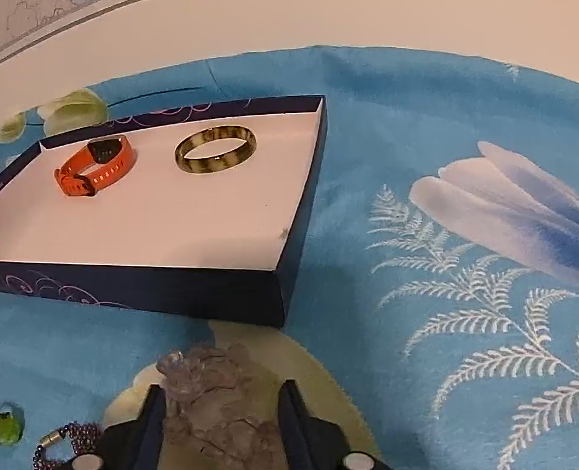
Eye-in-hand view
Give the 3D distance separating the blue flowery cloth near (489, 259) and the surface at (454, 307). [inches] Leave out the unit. 1.5
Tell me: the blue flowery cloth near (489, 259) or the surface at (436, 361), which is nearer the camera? surface at (436, 361)
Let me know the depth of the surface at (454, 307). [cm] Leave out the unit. 14.7
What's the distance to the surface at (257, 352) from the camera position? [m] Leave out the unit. 0.139
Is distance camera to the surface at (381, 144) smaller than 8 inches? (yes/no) No
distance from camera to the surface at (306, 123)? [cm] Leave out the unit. 27.7
